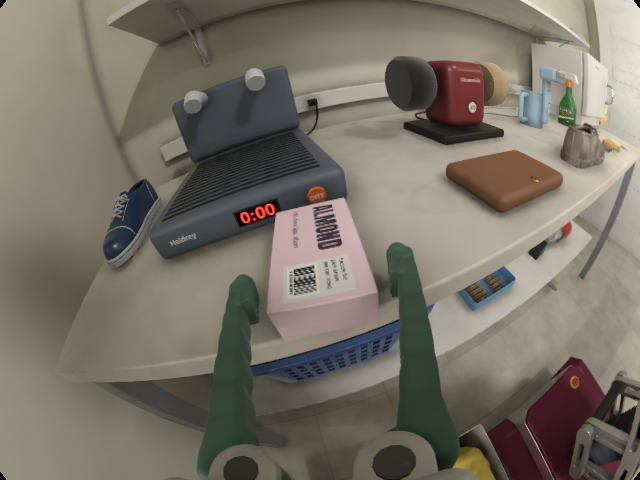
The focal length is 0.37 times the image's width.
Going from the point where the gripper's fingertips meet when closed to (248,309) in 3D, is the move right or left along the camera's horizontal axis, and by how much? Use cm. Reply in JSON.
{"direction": "left", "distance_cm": 4.4}

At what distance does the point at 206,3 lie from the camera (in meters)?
0.295

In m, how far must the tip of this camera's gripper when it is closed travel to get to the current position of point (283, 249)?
0.037

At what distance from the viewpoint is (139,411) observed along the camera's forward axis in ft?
1.085

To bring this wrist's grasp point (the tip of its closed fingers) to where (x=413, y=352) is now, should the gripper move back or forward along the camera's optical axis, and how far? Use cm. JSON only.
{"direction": "back", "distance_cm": 10.3}

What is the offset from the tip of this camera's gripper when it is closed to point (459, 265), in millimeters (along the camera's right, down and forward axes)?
(118, -3, 5)

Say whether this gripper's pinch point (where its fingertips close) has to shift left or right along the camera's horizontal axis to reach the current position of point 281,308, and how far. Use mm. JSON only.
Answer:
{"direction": "left", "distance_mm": 24}

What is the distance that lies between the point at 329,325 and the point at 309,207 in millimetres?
117

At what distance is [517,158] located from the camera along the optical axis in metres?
0.261

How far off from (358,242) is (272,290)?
0.071 metres

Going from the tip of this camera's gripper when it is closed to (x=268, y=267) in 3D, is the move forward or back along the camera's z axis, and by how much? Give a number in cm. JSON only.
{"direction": "forward", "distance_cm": 5.4}

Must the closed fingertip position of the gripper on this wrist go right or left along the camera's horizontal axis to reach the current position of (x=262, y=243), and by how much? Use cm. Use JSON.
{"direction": "left", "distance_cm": 6.4}

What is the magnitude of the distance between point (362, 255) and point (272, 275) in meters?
0.065

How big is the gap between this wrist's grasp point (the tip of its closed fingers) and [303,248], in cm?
2.5

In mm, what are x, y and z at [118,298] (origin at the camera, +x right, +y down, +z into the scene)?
(-271, 79, 232)

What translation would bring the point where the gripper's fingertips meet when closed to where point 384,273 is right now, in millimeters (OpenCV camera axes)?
(53, 3, 19)

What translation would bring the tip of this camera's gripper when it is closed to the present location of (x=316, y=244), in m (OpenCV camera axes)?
(-0.003, -0.022, 0.010)

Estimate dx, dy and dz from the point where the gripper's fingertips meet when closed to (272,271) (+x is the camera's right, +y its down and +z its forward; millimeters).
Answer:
(-35, -2, -4)

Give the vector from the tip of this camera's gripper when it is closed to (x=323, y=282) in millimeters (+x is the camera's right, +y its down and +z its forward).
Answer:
(2, 2, -21)

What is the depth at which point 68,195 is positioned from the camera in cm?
31.5
